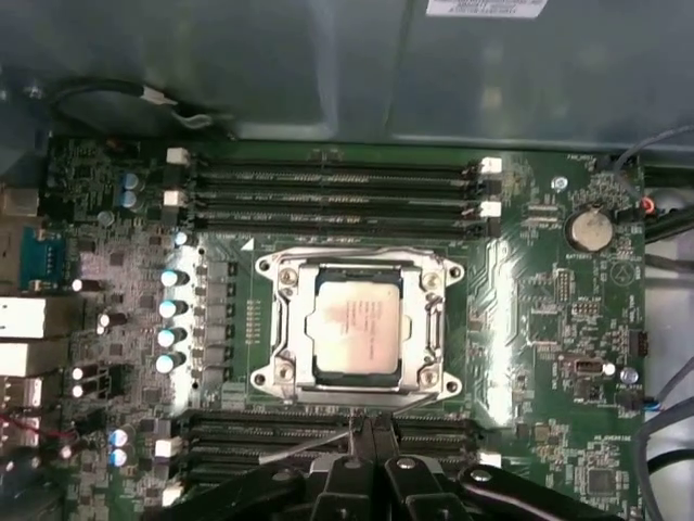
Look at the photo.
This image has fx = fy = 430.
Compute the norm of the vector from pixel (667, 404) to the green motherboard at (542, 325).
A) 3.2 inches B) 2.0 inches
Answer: A) 3.2 inches
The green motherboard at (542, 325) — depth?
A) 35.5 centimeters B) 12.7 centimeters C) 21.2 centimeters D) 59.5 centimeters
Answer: C) 21.2 centimeters
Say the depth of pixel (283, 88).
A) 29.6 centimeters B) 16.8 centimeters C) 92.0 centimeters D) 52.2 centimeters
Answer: B) 16.8 centimeters
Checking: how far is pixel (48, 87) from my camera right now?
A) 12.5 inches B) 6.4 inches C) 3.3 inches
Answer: B) 6.4 inches
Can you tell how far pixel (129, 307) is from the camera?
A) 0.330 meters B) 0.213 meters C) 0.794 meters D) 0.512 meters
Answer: B) 0.213 meters
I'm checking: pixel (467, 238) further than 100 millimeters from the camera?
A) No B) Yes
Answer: B) Yes
